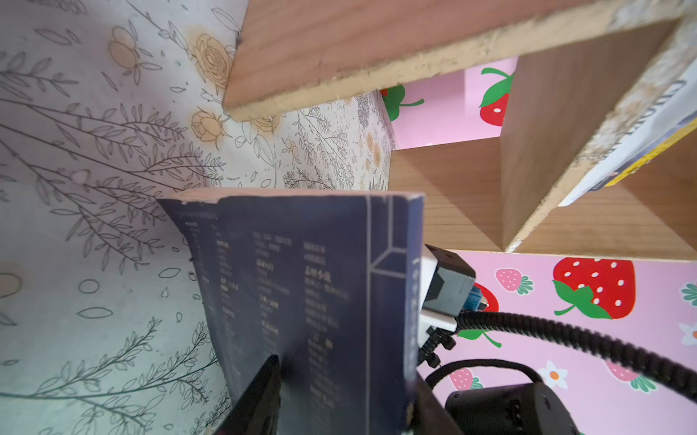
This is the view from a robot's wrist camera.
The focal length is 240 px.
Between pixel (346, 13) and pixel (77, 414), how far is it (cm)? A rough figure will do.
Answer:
21 centimetres
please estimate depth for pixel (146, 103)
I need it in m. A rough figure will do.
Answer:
0.12 metres
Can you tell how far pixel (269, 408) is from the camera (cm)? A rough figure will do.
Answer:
8 centimetres
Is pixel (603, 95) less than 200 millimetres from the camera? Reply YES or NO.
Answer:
YES
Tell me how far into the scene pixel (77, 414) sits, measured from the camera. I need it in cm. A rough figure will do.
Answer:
10 centimetres
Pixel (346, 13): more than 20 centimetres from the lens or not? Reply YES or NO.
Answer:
NO
